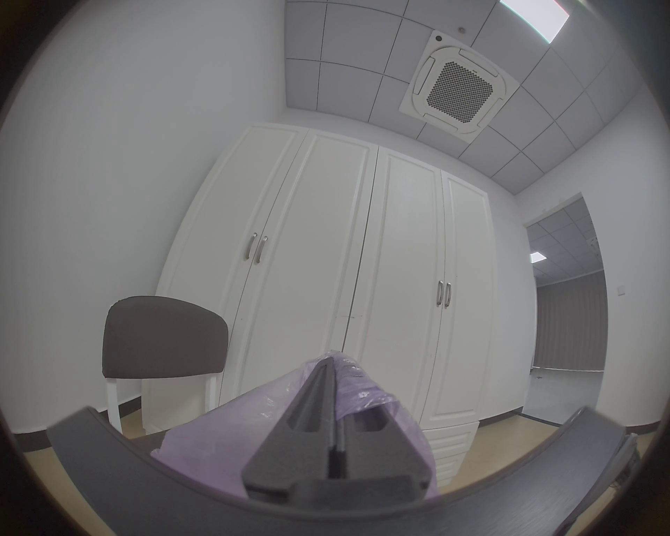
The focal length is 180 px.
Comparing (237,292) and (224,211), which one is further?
(224,211)

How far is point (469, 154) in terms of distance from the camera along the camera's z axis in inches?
65.22

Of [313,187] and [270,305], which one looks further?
[313,187]

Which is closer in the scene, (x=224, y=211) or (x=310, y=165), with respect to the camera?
(x=224, y=211)

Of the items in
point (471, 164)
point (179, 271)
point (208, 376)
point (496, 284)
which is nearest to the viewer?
point (208, 376)

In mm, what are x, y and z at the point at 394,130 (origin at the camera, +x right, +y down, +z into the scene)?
(694, -1593, 1716)

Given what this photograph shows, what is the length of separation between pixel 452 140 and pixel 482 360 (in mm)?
2223

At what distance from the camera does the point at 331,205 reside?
0.739 metres

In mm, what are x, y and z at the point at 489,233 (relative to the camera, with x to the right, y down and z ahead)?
(902, -202, 843)

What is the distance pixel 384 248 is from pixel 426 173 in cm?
57.0

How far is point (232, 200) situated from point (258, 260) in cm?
31.0

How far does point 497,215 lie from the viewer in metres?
1.670

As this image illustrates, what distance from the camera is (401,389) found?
0.599 metres

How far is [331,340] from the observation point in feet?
2.012

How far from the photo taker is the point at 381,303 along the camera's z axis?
2.191ft

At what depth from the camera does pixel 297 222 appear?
2.298 feet

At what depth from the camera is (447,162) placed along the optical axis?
1.750 metres

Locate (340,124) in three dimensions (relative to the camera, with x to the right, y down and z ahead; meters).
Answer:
(0.059, -1.574, 1.646)

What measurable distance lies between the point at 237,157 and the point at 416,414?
4.657 ft

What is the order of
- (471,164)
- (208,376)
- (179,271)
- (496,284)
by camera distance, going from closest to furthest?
(208,376), (179,271), (496,284), (471,164)

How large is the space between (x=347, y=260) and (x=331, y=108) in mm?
1974

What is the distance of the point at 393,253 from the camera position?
723 mm

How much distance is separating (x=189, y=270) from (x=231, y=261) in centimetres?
18.9
